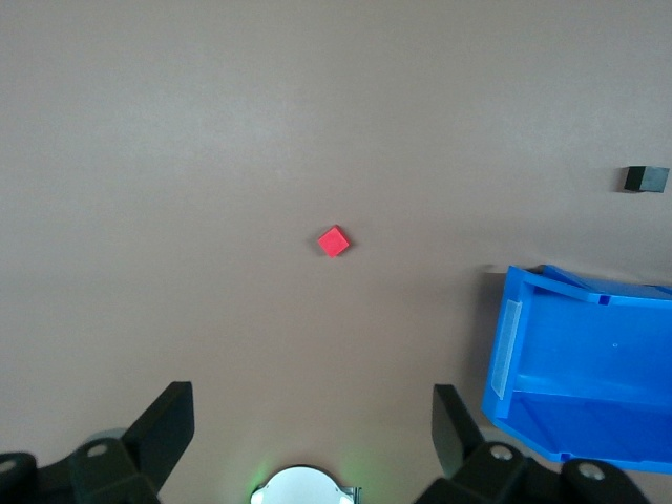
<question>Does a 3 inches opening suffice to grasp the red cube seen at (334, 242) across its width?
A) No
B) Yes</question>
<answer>B</answer>
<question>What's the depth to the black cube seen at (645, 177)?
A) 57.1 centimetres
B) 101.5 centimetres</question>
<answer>A</answer>
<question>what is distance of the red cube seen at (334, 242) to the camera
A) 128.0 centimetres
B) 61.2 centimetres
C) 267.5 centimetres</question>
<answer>B</answer>
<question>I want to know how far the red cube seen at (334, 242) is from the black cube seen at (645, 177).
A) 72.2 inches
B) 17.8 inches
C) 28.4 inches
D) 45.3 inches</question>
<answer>B</answer>
